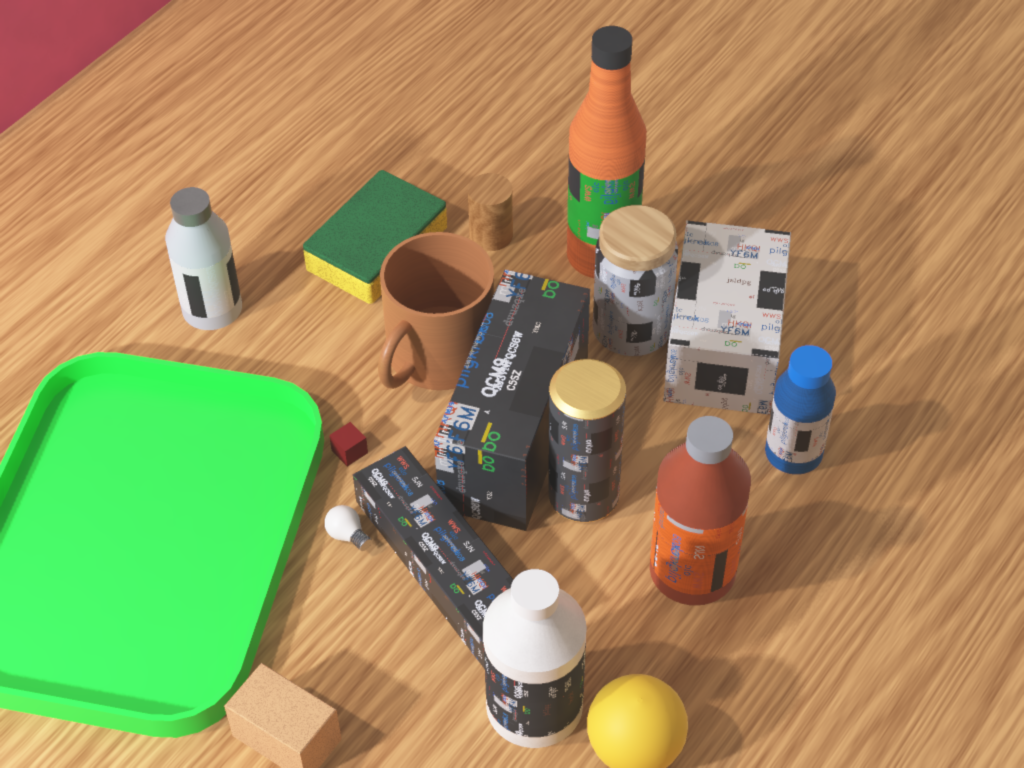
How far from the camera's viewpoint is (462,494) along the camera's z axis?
52.31 inches

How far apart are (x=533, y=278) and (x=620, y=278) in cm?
6.6

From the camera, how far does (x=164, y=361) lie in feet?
4.641

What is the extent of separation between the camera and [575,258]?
1493 mm

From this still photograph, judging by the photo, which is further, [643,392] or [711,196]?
[711,196]

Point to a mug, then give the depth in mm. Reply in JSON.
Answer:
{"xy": [432, 288], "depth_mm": 1456}

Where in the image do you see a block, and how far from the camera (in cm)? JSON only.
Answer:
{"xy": [348, 444], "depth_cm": 136.8}

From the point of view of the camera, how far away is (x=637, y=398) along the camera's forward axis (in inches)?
55.84

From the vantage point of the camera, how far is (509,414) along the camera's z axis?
4.257ft

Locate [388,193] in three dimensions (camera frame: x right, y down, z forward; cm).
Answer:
(-10.3, -15.9, 151.6)

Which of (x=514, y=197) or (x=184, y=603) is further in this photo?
(x=514, y=197)

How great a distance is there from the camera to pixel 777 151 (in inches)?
62.51

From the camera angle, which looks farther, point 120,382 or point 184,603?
point 120,382

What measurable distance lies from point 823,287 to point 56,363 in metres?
0.623

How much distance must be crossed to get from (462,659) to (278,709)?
14.2 centimetres

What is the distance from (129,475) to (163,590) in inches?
4.29

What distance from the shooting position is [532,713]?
1.194 meters

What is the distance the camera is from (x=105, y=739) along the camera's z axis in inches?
48.76

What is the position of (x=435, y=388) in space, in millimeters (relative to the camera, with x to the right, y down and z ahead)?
(-60, 4, 1424)
